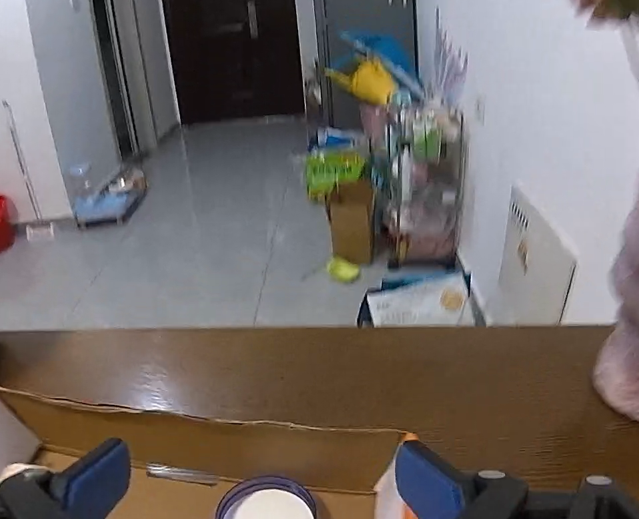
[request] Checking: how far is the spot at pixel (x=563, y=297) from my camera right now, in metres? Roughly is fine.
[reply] roughly 1.0 m
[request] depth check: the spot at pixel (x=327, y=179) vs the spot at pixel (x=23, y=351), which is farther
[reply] the spot at pixel (x=327, y=179)
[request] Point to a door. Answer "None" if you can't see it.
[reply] (x=220, y=8)
